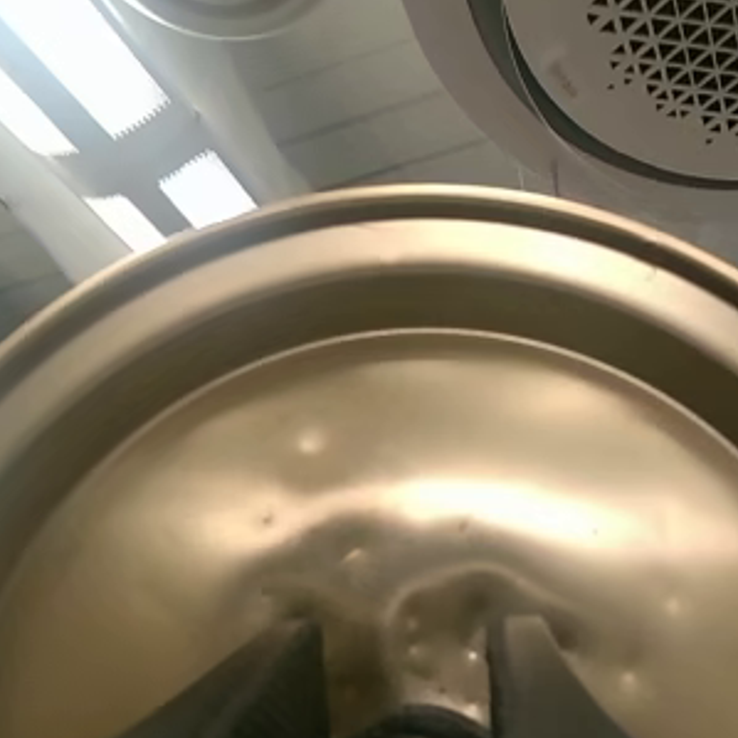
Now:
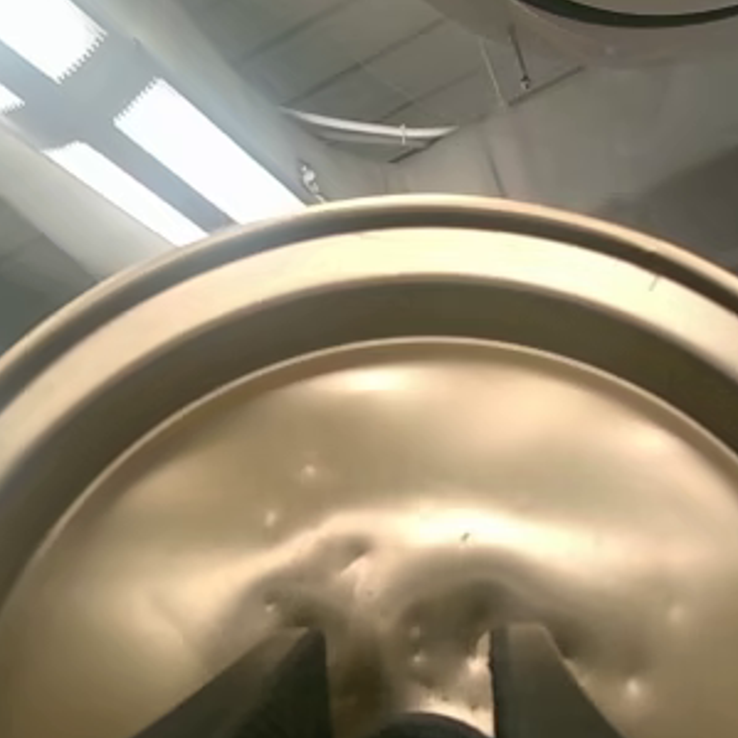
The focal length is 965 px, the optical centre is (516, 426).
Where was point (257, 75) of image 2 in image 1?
[300, 158]
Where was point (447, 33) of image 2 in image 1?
[488, 151]
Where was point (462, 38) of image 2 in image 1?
[502, 158]
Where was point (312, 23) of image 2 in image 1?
[361, 120]
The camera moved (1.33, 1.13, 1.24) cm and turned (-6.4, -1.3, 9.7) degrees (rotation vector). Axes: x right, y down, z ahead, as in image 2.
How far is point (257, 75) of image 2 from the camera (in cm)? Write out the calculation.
In image 1: (300, 158)
Lens distortion: small
With the camera's turn undone = (300, 158) rotated by (6.4, 1.3, -9.7) degrees = (263, 80)
Disparity in x = 263 - 257 = 6 px, too small to triangulate
Estimated depth ≈ 229.5 cm
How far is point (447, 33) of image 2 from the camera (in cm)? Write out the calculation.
In image 1: (488, 151)
Lens distortion: small
With the camera's turn undone = (488, 151) rotated by (6.4, 1.3, -9.7) degrees = (452, 38)
Disparity in x = 452 - 447 = 5 px, too small to triangulate
Estimated depth ≈ 225.4 cm
